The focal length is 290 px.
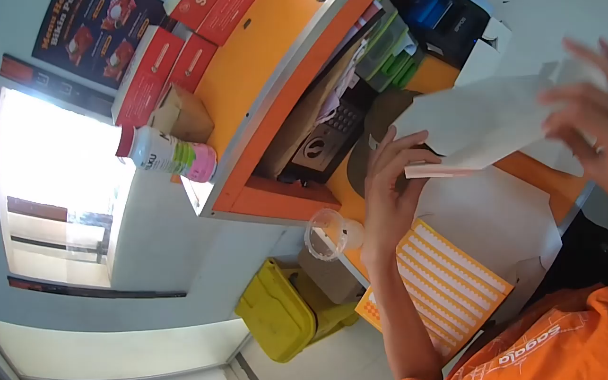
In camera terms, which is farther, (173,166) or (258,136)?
(258,136)

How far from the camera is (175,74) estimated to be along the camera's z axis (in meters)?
0.440

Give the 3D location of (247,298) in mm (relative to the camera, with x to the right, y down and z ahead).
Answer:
(-280, 507, 1285)

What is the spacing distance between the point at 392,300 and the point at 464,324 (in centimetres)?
12.8

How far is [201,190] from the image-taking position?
403 millimetres

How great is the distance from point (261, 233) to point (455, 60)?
36.30 inches

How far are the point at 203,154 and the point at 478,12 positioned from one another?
1.736 feet

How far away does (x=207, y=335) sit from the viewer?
76.11 inches

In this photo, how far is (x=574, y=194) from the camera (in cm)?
31.2

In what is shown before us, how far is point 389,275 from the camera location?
0.301 meters

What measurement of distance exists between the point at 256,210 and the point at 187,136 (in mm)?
162

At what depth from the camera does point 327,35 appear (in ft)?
1.065

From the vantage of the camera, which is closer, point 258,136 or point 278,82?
point 278,82

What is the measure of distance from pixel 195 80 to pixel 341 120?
0.943ft

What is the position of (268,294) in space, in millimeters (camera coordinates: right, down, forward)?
(-165, 444, 1183)

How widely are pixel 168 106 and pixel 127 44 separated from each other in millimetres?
245

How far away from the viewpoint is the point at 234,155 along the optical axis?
37.8 centimetres

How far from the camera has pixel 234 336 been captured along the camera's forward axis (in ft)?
6.495

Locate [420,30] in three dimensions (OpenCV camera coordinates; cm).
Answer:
(21.2, -30.6, 45.9)

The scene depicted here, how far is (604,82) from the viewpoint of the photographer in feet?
0.354
